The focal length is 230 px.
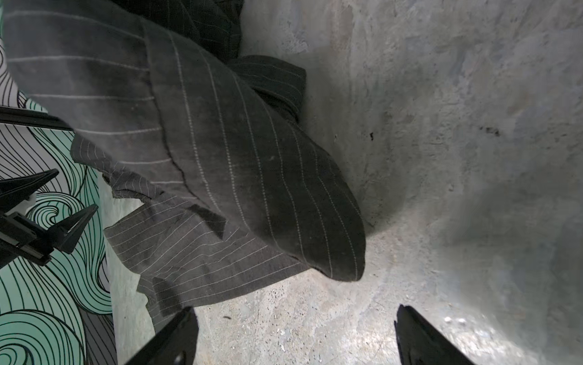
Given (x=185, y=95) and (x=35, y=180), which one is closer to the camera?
(x=185, y=95)

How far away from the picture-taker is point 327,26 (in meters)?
0.173

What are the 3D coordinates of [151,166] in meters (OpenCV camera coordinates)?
(-0.053, -0.006, 0.087)

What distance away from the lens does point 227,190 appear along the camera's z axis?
0.092 m

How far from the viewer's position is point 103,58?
0.077 meters

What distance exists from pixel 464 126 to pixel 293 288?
6.26 inches

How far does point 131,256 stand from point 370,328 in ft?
0.991

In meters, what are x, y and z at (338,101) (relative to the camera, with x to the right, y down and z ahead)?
(0.034, -0.054, 0.167)

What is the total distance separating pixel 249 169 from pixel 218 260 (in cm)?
18.7

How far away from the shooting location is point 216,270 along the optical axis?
256mm

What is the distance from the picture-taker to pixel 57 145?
679 millimetres

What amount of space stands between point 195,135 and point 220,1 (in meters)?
0.216

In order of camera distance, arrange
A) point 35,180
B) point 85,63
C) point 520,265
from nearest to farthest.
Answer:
1. point 85,63
2. point 520,265
3. point 35,180

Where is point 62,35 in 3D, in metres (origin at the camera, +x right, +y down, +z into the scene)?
(-0.071, -0.043, 0.073)

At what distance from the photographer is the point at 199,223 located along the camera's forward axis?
0.782 ft

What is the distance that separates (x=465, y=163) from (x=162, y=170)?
14.3 centimetres

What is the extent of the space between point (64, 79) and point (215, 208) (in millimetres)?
62

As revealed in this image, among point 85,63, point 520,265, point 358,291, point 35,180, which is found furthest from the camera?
point 35,180

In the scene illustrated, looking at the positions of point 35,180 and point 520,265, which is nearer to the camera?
point 520,265

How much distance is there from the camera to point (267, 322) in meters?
0.212

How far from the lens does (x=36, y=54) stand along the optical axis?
0.074 meters

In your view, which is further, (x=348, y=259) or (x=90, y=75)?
(x=348, y=259)

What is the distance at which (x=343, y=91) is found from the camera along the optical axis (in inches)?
6.46
